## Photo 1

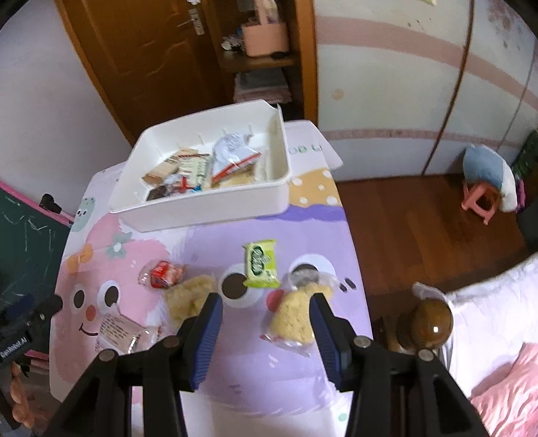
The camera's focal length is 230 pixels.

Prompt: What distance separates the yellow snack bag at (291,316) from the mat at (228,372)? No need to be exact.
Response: 5 inches

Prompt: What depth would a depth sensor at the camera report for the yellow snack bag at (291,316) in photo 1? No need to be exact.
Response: 10 inches

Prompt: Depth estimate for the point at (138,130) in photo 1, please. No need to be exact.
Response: 56 inches

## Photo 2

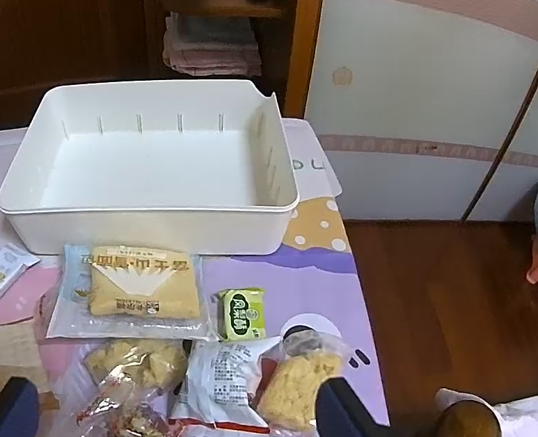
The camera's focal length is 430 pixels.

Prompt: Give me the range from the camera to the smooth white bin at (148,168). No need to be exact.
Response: 22 inches

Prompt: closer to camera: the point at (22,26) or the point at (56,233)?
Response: The point at (56,233)

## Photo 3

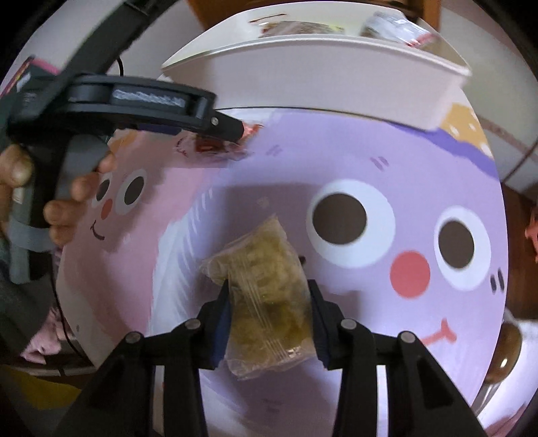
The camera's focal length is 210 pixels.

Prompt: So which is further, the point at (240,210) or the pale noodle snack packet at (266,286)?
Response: The point at (240,210)

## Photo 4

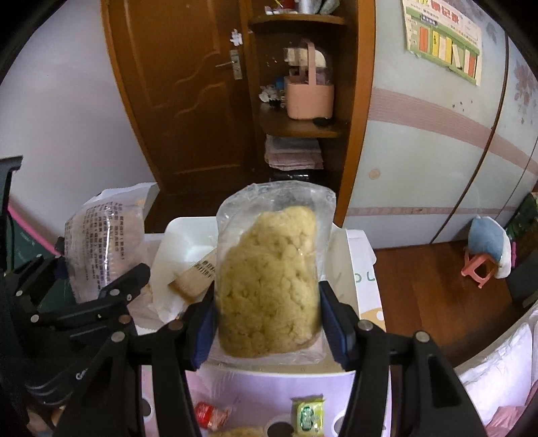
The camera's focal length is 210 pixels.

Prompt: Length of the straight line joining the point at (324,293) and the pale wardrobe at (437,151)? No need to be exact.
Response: 35 inches

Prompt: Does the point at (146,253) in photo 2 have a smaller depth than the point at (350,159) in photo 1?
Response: Yes

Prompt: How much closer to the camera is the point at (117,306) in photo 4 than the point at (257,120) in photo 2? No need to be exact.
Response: 20 inches

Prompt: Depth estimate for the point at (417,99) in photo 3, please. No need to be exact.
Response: 4 inches

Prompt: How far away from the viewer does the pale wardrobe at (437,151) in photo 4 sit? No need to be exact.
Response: 23 inches

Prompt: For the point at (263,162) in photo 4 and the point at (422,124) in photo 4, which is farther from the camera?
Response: The point at (263,162) in photo 4

